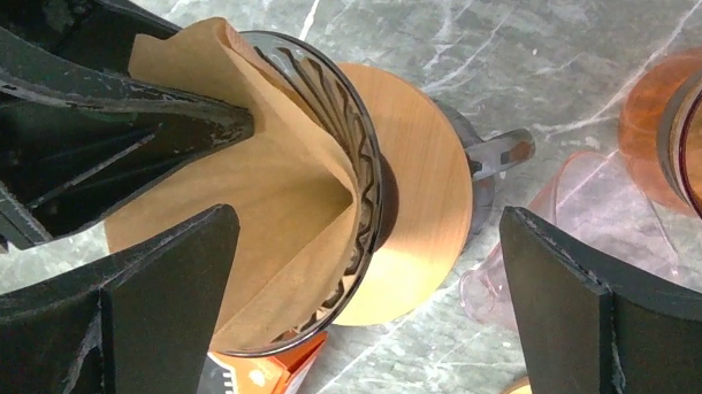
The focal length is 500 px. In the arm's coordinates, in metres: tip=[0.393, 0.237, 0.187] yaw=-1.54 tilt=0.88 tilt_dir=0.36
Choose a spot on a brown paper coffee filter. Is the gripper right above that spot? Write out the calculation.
Brown paper coffee filter: at (282, 176)
Where the gripper would land: (368, 216)
Error right in the image ≈ -0.050 m
Error up in the image ≈ 0.008 m
Image right, in the arm's axes = (cos(yaw), sin(yaw)) = (cos(-1.54), sin(-1.54)) = (0.031, -1.000)
Image up, in the arm's axes = (-sin(yaw), cos(yaw)) = (1.000, 0.031)
Move = error right × image right + error up × image up = -0.050 × (0.031, -1.000) + 0.008 × (1.000, 0.031) = (0.006, 0.050) m
Target = tip + move = (0.393, 0.237) + (0.006, 0.050) = (0.399, 0.287) m
Length of the move = √(0.006² + 0.050²) = 0.050 m
Lined up (within 0.02 m)? 0.050 ≥ 0.02, so no
